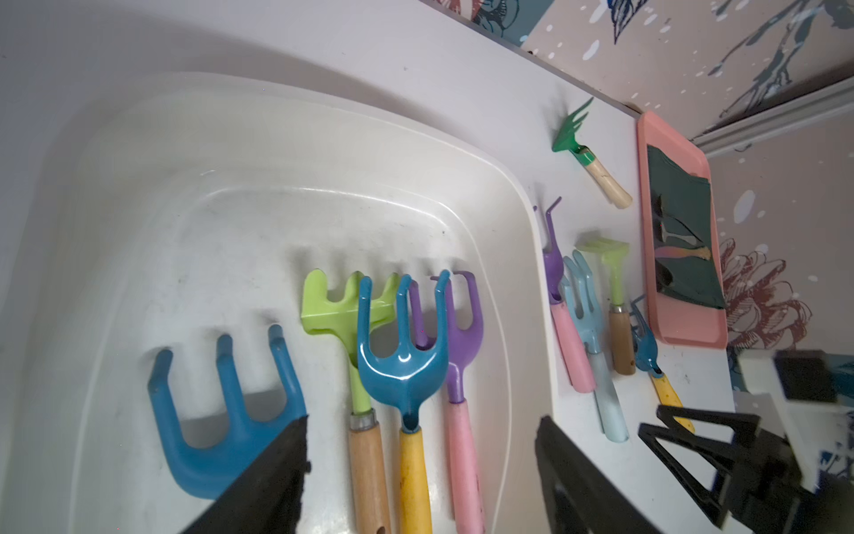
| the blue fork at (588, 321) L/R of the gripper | Right |
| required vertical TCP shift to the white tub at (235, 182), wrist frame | 0.040 metres up |
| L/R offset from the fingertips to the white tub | 0.129 metres to the left |
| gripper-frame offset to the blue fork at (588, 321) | 0.207 metres to the right; 0.142 metres down; 0.237 metres forward |
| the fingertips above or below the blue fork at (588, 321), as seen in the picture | Below |
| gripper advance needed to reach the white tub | 0.146 metres |
